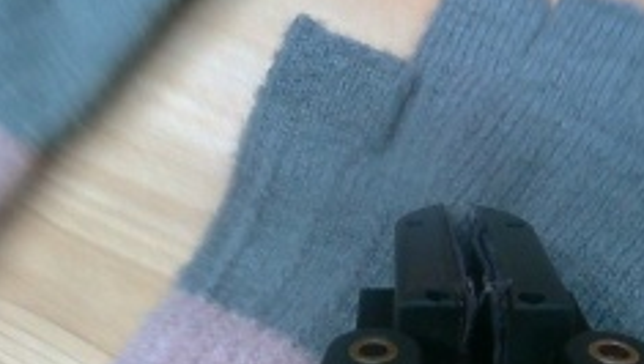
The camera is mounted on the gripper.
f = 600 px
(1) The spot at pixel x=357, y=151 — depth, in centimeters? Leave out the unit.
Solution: 10.9
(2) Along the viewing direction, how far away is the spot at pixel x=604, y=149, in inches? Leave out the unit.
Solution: 3.9
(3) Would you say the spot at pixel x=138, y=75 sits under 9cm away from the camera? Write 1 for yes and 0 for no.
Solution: 0
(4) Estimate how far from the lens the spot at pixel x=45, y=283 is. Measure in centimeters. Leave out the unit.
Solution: 14.7
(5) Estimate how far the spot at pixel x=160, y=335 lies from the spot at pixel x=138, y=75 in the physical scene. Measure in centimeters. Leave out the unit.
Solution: 7.4
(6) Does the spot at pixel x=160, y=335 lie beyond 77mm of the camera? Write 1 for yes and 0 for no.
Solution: 1
